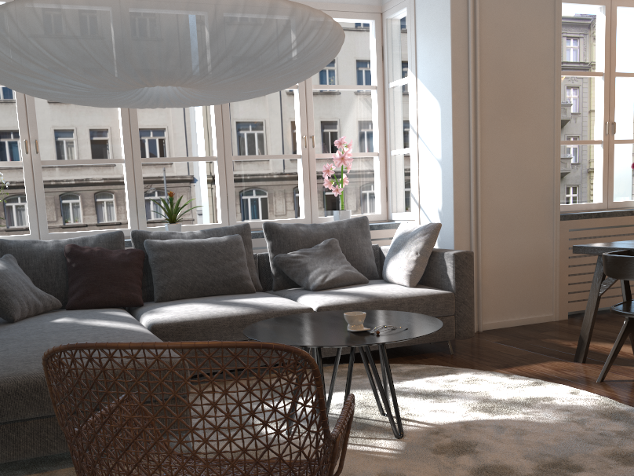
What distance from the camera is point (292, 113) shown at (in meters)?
55.0

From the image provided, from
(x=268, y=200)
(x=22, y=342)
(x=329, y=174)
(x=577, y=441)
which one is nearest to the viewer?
(x=577, y=441)

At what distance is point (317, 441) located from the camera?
1545mm

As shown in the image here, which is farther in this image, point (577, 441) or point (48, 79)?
point (577, 441)

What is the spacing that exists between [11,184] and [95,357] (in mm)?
60584

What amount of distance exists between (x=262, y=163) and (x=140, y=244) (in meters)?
51.1

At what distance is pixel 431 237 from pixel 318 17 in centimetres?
232

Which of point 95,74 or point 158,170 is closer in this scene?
point 95,74

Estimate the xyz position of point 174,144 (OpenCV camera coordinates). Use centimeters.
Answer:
(-1167, -756, 5747)

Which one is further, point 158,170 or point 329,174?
point 158,170

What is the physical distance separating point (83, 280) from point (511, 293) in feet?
10.1

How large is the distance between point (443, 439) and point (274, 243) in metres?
2.33

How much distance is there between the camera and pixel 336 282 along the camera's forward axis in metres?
4.51

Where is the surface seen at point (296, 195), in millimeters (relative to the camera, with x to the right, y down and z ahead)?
(-1646, -3303, 54970)

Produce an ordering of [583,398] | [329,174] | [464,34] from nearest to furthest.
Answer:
[583,398] < [464,34] < [329,174]

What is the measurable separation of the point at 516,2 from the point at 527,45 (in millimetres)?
305

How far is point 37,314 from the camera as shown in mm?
3902

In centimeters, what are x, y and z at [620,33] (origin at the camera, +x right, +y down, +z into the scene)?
(899, -601, 2177)

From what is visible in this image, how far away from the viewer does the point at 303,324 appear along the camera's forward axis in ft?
9.94

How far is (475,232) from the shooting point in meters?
5.07

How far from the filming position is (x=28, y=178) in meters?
4.78

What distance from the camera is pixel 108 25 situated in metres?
2.15

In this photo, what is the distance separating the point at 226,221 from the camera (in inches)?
210
